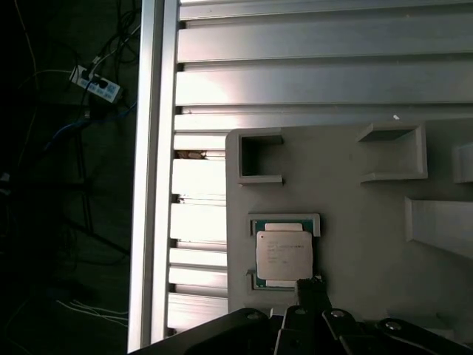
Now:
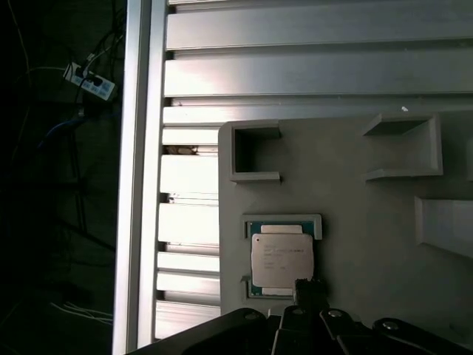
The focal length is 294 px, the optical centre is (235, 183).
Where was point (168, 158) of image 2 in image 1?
[179, 162]
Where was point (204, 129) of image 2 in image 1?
[212, 135]
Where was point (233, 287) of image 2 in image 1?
[239, 280]
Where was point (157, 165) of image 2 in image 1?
[169, 168]
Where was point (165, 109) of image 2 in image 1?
[176, 116]
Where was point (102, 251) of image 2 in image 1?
[107, 249]
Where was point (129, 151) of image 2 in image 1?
[143, 155]
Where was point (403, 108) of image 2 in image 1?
[394, 116]
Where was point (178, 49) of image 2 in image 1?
[188, 61]
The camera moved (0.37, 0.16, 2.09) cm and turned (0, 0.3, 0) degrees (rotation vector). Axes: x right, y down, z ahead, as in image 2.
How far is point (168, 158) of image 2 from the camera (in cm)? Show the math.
Same point in image 1: (179, 162)
Lens distortion: small
Without the rotation = (179, 162) rotated by (0, -0.3, 0) degrees = (177, 162)
Disparity in x = 177 - 168 = 9 px, too small to triangulate
Depth ≈ 24.2 cm
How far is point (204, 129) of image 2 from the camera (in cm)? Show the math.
Same point in image 1: (212, 135)
Lens distortion: small
Without the rotation = (212, 135) rotated by (0, -0.3, 0) degrees = (210, 135)
Disparity in x = 210 - 204 = 6 px, too small to triangulate
Depth ≈ 23.8 cm
